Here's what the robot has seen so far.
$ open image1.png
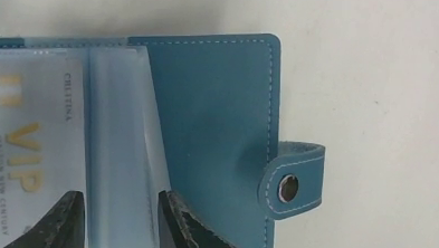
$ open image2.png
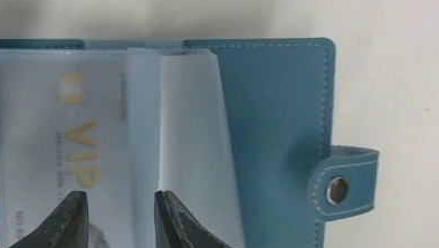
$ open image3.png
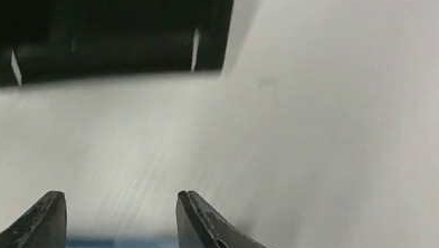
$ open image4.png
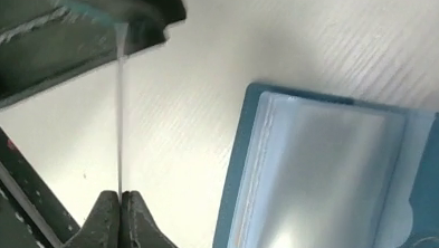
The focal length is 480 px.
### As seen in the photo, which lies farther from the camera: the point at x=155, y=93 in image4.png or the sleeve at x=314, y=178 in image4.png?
point at x=155, y=93 in image4.png

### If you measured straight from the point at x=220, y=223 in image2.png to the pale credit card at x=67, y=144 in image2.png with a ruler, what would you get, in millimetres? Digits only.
64

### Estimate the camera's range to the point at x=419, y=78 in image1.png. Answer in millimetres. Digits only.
292

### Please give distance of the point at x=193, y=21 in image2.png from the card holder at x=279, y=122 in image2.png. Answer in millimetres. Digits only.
63

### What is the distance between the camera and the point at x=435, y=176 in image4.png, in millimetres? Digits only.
221

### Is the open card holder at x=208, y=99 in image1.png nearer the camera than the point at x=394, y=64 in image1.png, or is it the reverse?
open card holder at x=208, y=99 in image1.png

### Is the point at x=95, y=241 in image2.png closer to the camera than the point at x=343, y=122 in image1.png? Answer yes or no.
Yes

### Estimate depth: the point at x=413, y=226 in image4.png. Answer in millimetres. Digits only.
226

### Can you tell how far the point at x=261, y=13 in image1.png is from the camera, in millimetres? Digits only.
234

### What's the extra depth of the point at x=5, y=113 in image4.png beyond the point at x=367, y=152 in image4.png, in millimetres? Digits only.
153

